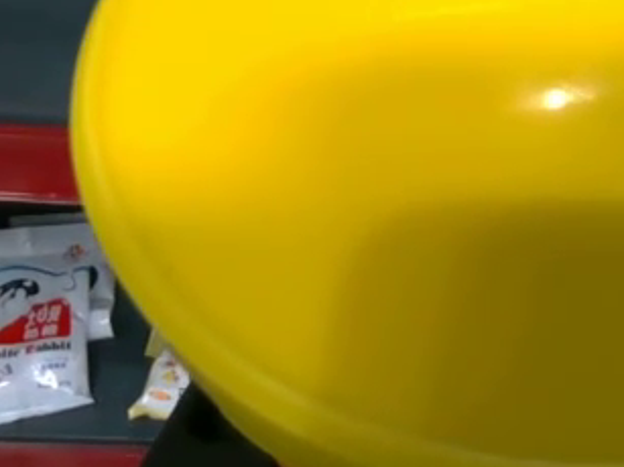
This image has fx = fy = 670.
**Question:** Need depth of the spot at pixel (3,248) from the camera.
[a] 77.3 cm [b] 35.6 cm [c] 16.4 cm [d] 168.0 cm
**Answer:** [a]

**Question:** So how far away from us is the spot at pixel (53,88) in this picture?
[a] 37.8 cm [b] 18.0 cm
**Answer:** [a]

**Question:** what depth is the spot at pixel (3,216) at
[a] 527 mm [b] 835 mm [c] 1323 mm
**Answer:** [b]

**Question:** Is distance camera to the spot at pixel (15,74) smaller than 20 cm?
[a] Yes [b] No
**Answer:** [b]

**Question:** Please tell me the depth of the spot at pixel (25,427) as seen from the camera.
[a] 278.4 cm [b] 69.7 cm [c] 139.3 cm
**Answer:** [b]

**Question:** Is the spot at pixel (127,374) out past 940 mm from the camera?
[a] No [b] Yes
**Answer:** [a]

